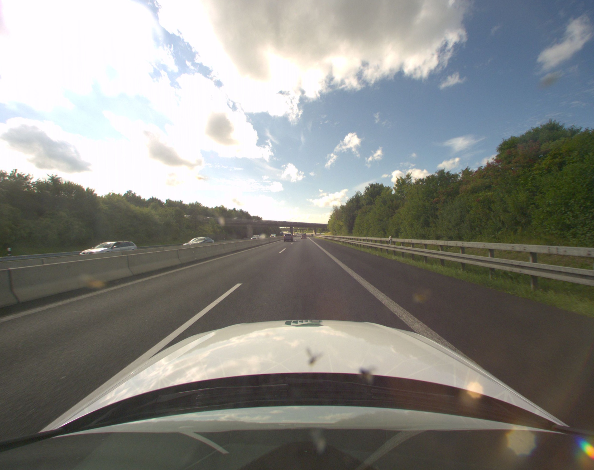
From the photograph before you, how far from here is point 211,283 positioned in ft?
24.8

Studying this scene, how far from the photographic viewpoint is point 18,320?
4.47 m

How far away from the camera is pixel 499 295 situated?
5432 mm

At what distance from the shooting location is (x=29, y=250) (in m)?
23.4

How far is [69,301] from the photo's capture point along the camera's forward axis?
5.67 metres

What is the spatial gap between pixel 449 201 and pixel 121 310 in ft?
55.9

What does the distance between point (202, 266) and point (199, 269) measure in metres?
1.10

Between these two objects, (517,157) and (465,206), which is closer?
(517,157)

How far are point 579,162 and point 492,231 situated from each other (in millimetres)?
3891

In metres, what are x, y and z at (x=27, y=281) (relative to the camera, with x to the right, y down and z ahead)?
(-6.61, 1.14, 5.77)

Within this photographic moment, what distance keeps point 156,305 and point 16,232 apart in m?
30.5

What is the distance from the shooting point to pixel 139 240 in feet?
133

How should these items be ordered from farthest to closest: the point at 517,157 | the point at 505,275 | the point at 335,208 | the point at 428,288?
1. the point at 335,208
2. the point at 517,157
3. the point at 505,275
4. the point at 428,288

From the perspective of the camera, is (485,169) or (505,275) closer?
(505,275)

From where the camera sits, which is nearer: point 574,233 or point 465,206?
point 574,233

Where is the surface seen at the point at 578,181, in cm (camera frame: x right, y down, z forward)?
(926, -173, 740)

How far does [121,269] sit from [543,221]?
1598cm

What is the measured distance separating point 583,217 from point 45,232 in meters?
41.1

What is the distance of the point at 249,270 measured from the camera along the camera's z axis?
9928 millimetres

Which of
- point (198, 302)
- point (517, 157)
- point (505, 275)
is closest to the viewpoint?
point (198, 302)

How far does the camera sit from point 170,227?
52084 mm

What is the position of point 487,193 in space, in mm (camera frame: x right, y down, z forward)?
(9712, -2063, 11533)

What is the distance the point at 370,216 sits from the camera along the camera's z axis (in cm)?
3084
